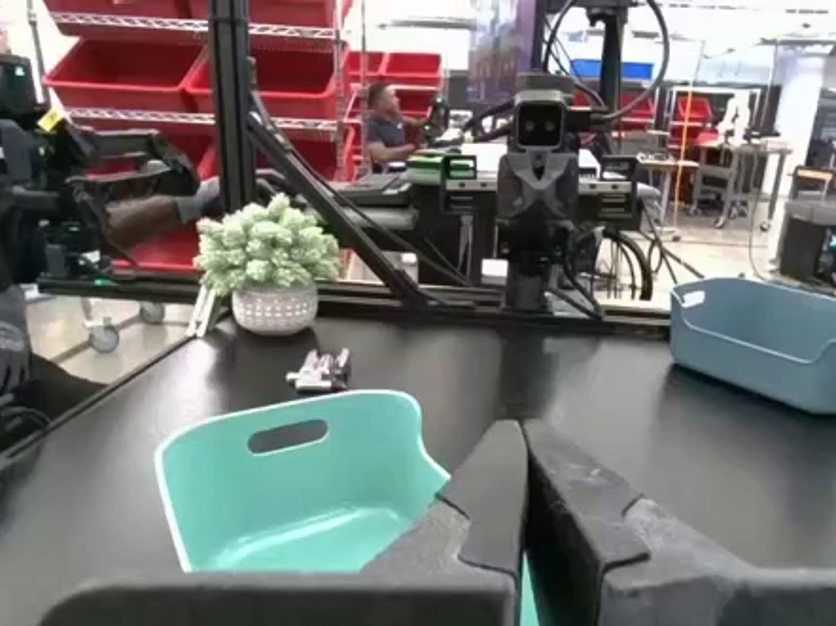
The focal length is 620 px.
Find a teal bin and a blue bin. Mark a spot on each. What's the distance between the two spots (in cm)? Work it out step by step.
Teal bin: pixel (292, 509), depth ≈ 36.7 cm
Blue bin: pixel (772, 322), depth ≈ 71.1 cm
Difference across the image ≈ 48.1 cm
Depth difference = 71.1 − 36.7 = 34.4 cm
Straight-line distance = √(difference across the image² + depth difference²) = √(48.1² + 34.4²) = 59.1 cm
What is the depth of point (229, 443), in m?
0.339
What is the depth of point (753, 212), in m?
4.415
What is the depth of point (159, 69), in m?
3.050
